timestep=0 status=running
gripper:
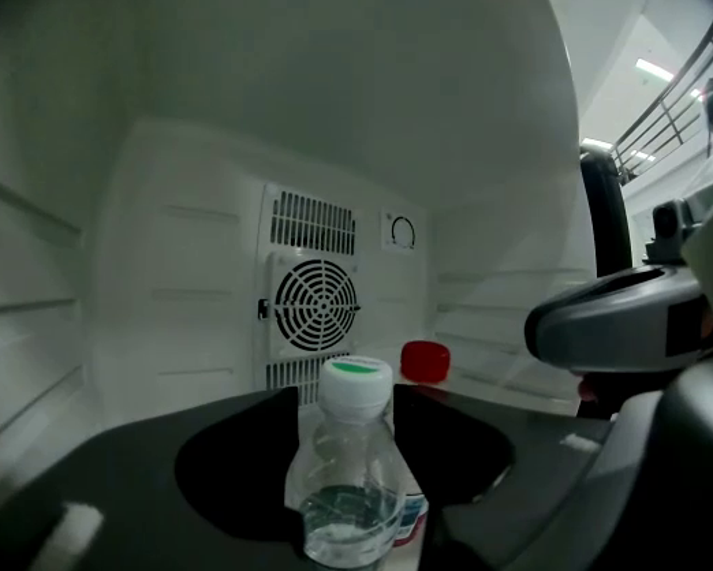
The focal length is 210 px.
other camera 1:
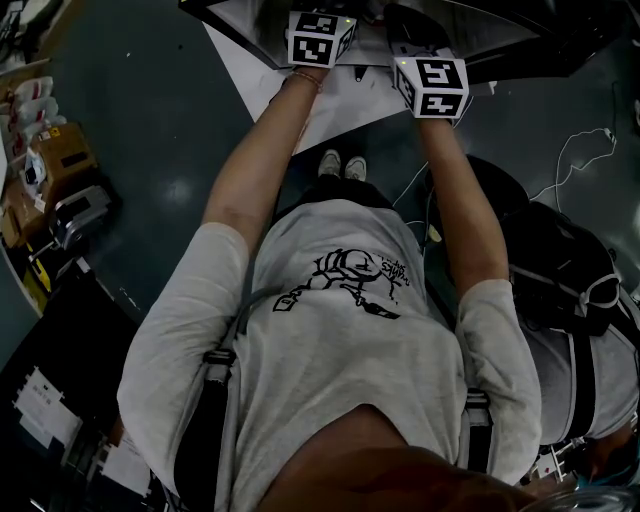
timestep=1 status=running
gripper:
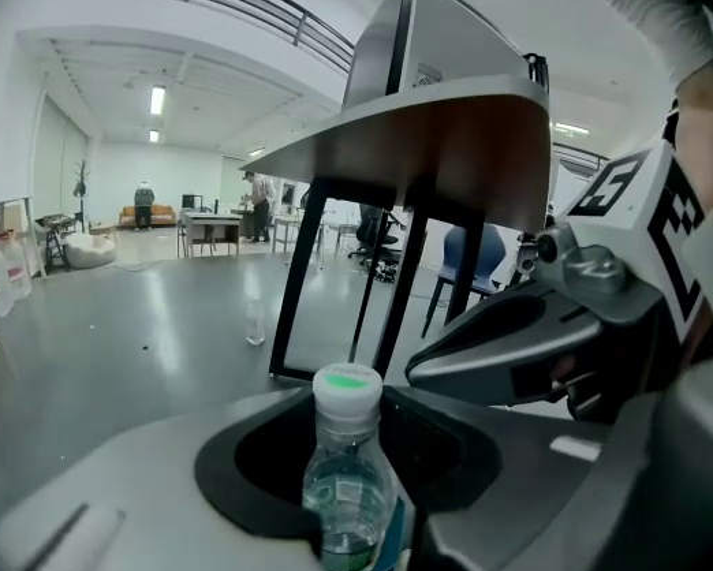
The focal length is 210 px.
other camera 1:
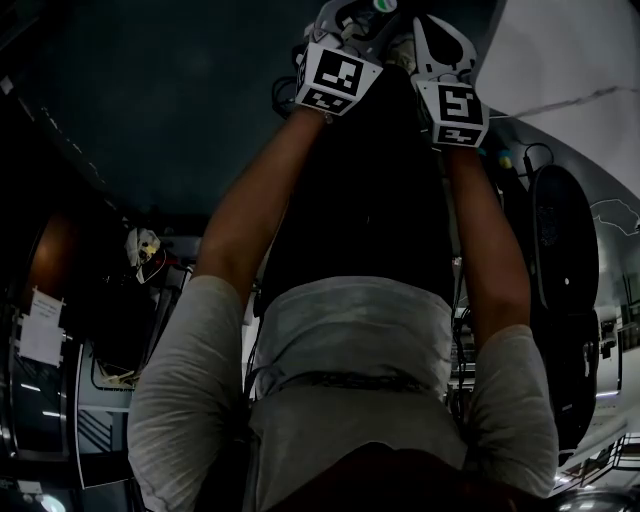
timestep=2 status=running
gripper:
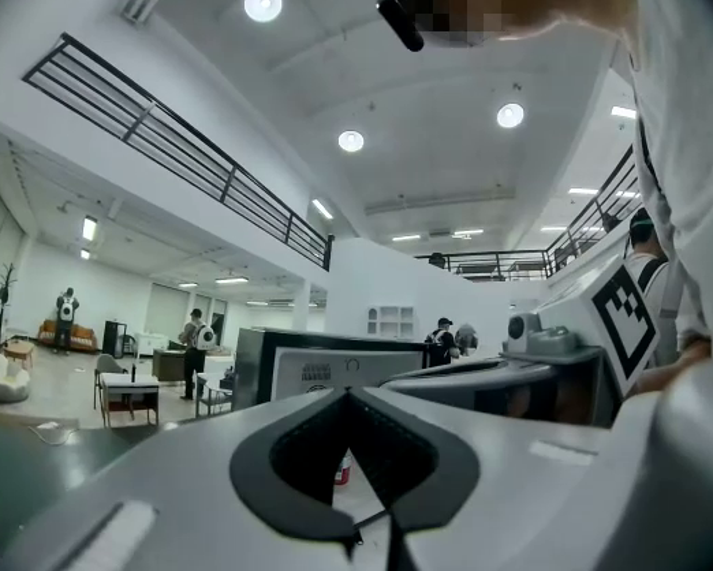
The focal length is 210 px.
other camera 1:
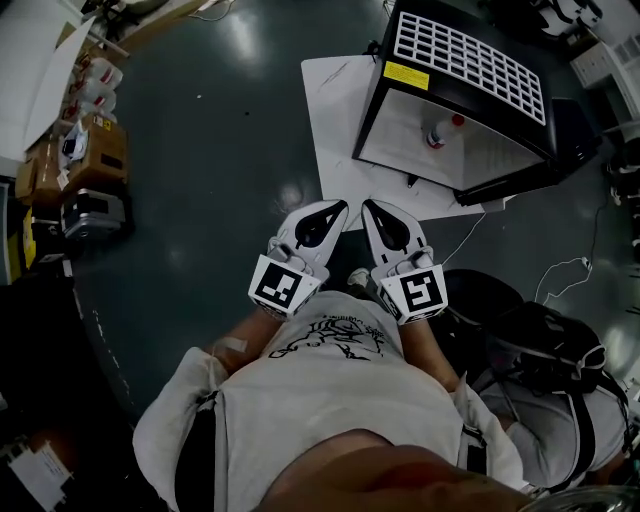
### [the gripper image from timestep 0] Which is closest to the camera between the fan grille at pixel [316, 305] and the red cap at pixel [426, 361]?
The nearer one is the red cap.

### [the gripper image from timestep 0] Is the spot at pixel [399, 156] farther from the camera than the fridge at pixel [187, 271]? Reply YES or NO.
YES

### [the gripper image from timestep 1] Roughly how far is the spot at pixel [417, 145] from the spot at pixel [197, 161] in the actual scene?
About 726.4cm, straight-line.

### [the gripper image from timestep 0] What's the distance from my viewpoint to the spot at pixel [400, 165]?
Close to 18.4cm.

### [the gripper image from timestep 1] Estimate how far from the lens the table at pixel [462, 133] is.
14.5cm, roughly.

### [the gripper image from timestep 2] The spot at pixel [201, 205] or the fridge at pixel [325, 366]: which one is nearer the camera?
It's the fridge at pixel [325, 366].

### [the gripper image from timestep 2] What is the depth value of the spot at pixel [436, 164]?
Its depth is about 505.3cm.

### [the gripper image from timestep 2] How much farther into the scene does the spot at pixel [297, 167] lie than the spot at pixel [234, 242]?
Close to 173.7cm.

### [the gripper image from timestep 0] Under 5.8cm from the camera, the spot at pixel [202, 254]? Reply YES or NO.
NO

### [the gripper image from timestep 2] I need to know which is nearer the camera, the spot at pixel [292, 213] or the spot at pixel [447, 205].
The spot at pixel [292, 213] is closer to the camera.

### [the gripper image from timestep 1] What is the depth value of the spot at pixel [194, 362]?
The camera is 70.0cm from the spot at pixel [194, 362].

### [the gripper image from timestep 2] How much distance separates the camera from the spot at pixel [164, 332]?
The spot at pixel [164, 332] sits about 464.3cm away.

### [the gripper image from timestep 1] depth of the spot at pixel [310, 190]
It's about 52.8cm away.

